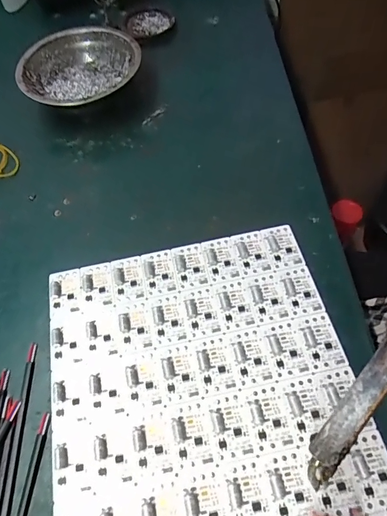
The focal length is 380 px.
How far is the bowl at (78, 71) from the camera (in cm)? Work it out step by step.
Endpoints: (16, 83), (141, 49)
True size ≈ 13.8 cm
Apparent size = √((141 - 16)² + (83 - 49)²) = 130 px
Depth = focal length × true size / apparent size = 380 × 13.8 / 130 = 40.3 cm
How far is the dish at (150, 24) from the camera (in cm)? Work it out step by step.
Endpoints: (125, 29), (174, 17)
True size ≈ 6.2 cm
Apparent size = √((174 - 125)² + (29 - 17)²) = 50 px
Depth = focal length × true size / apparent size = 380 × 6.2 / 50 = 47.1 cm
